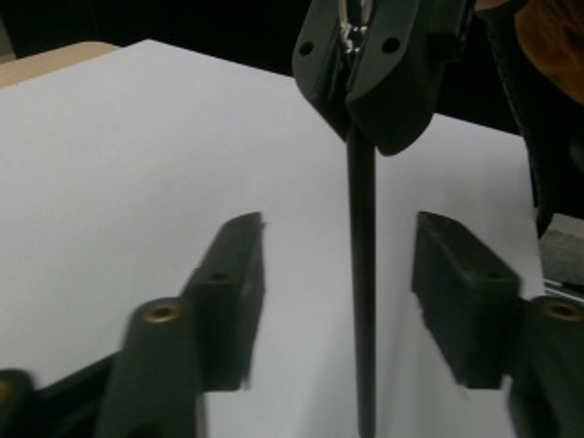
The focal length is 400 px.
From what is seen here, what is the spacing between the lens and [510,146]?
1.349 ft

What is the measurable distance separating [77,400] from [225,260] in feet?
0.12

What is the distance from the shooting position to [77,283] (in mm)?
218

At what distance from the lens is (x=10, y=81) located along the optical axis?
0.43 metres

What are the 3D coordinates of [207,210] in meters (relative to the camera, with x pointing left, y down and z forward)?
(0.059, -0.006, 0.278)

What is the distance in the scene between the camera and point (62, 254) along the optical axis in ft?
0.76

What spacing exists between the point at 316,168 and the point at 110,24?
47.22 inches

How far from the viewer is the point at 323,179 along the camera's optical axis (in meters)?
0.33

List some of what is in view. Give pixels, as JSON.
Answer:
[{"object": "stick", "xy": [360, 292]}]

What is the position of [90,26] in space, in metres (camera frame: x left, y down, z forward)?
(0.637, -0.609, 1.258)

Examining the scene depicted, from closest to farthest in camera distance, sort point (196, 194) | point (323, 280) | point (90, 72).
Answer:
point (323, 280) → point (196, 194) → point (90, 72)

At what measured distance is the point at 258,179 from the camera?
316mm

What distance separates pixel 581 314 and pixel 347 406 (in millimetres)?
140

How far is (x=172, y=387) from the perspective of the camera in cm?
5.4

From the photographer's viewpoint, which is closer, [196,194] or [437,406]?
[437,406]

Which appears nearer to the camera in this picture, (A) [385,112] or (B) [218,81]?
(A) [385,112]

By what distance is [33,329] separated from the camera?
19.4 cm

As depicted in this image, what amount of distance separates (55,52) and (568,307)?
2.047 feet
